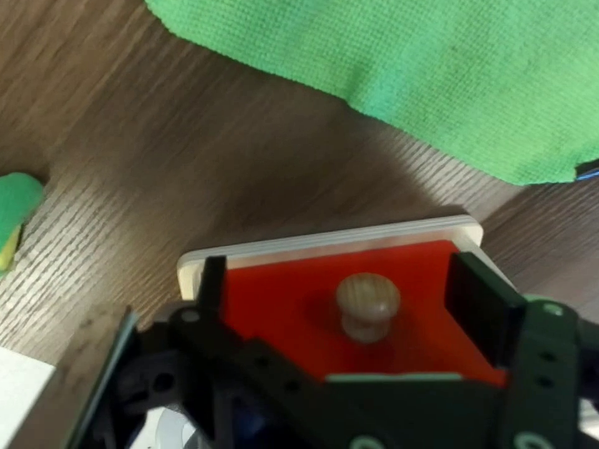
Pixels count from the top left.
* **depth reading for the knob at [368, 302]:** 165 mm
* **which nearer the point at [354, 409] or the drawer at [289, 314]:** the point at [354, 409]
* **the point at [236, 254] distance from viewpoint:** 209 mm
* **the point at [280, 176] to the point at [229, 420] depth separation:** 100 mm
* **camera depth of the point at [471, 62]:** 181 mm
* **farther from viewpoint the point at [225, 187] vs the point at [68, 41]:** the point at [225, 187]
